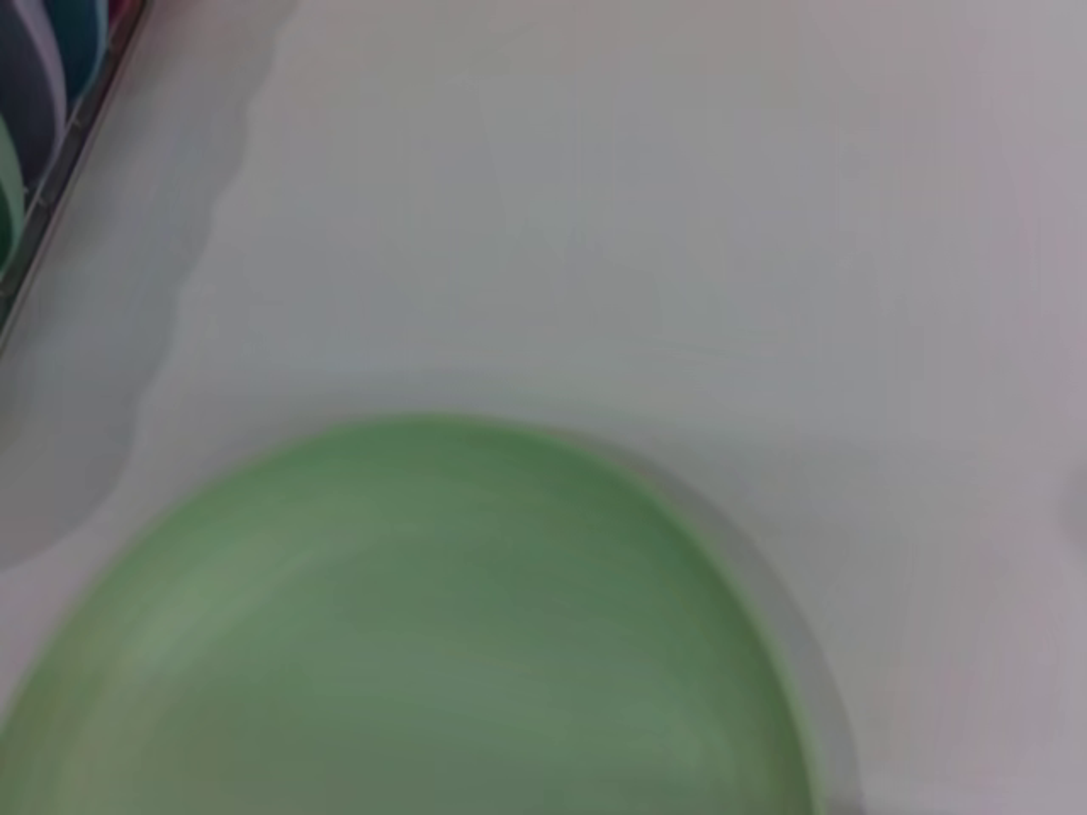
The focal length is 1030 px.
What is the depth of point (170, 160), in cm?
37.0
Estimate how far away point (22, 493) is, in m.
0.318
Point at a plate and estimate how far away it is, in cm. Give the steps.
Position in the image: (408, 630)
Opposite edges: (73, 616), (751, 616)
Size in pixels = 751 - 73 = 678 px
Actual size ≈ 17.7 cm
Depth = focal length × actual size / size in pixels = 1030 × 17.7 / 678 = 26.9 cm
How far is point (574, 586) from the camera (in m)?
0.253
